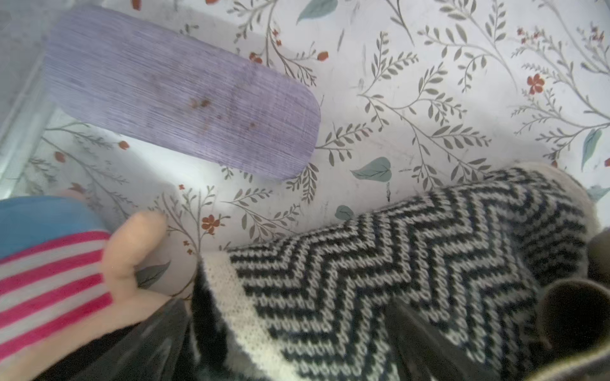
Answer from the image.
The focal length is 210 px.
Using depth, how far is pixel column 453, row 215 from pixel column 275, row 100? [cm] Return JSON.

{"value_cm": 11.6}

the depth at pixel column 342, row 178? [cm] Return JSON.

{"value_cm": 16.3}

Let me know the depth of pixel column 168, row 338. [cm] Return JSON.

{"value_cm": 8.2}

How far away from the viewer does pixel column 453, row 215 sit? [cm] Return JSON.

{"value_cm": 11.6}

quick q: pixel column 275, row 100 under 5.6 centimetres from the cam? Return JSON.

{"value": false}

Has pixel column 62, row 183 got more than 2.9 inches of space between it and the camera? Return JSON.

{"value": true}

